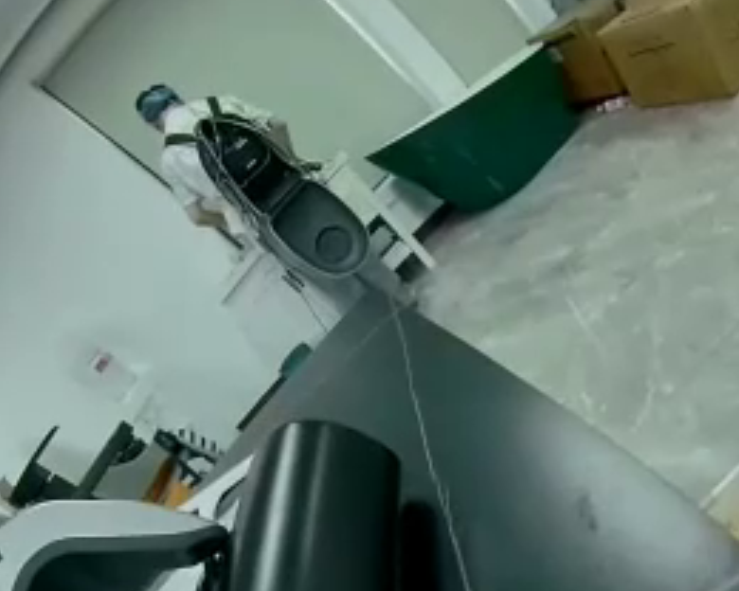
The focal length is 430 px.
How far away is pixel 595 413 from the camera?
40.07 inches

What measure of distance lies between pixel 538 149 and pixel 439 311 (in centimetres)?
114.9

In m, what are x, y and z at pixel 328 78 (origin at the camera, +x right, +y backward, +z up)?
(-0.259, -2.835, 1.410)

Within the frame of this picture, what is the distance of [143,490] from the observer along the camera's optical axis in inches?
76.23

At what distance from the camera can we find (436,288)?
231.3 centimetres

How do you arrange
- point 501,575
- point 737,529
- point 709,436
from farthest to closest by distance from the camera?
1. point 709,436
2. point 737,529
3. point 501,575

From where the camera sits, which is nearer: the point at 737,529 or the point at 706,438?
the point at 737,529

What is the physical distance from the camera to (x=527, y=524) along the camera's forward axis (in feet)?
0.45

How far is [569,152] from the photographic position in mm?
2355

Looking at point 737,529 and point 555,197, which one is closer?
point 737,529

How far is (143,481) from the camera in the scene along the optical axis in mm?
1938

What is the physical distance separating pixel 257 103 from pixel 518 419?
9.776 feet

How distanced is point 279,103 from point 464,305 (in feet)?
5.93

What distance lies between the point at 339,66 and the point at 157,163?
1277mm

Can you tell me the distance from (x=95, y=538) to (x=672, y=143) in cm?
223.6

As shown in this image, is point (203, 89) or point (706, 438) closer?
point (706, 438)

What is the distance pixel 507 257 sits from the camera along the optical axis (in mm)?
1990

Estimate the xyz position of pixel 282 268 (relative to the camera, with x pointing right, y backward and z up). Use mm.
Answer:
(-459, -2354, 152)

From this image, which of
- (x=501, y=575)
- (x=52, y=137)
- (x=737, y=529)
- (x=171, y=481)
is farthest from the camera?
(x=52, y=137)

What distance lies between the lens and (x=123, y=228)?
262.6 cm

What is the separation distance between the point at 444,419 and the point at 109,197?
2969mm

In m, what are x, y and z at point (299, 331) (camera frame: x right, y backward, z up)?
(-0.391, -2.434, -0.190)

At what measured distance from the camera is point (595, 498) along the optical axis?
128 millimetres
